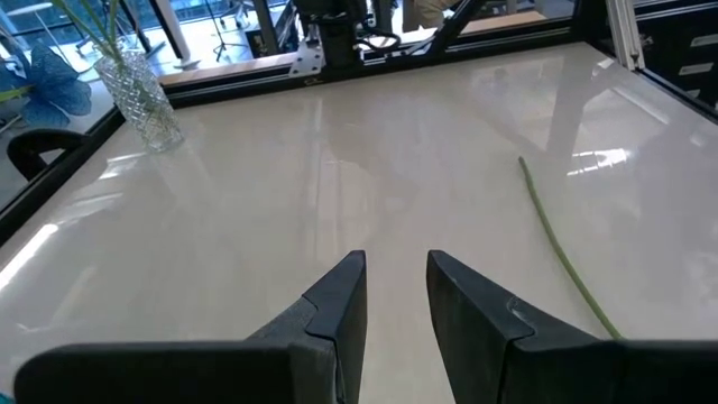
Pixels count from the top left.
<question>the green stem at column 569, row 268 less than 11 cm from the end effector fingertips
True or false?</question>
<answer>false</answer>
